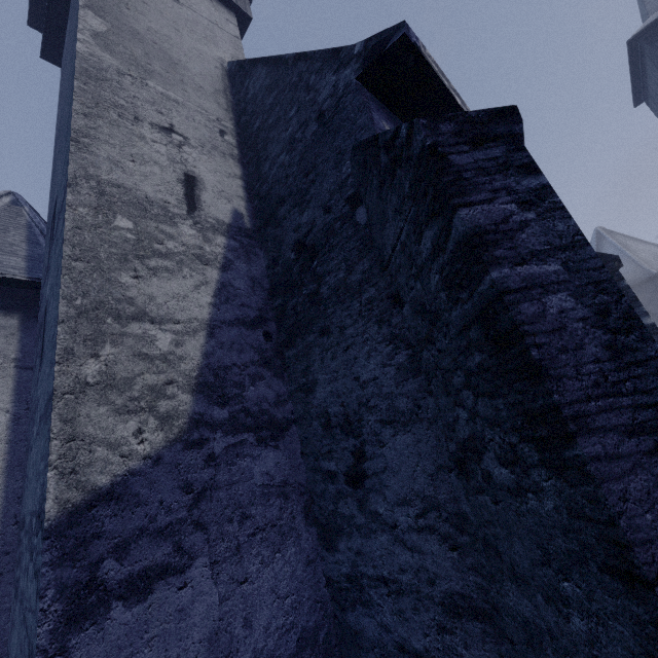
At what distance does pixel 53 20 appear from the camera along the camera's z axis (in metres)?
7.68

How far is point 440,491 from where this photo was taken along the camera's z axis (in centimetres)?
277

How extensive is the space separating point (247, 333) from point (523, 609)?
11.9 feet

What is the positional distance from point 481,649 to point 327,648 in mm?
1688

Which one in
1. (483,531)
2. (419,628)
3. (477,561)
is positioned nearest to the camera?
(483,531)

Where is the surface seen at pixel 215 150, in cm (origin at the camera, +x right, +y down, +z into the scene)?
(-190, -298, 550)

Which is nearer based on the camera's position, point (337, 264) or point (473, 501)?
point (473, 501)

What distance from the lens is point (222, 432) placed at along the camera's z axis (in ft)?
11.7

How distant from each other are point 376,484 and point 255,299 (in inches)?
113

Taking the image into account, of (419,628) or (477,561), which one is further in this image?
(419,628)

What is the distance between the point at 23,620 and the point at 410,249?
471 cm

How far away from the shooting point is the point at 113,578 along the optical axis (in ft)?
8.27

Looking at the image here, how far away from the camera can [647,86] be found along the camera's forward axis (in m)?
14.4

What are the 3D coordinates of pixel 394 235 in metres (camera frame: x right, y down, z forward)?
(0.57, -0.82, 2.89)

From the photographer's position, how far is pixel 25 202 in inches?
355

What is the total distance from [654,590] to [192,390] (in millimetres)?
3549

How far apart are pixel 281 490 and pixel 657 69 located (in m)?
19.9

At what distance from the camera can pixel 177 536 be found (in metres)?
2.90

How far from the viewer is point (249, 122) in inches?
234

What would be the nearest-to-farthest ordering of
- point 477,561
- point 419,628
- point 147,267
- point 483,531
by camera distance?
point 483,531 < point 477,561 < point 419,628 < point 147,267

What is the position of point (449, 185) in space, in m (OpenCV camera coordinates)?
(0.73, -0.86, 1.98)

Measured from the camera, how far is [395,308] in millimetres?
3252

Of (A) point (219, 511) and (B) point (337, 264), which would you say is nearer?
(A) point (219, 511)
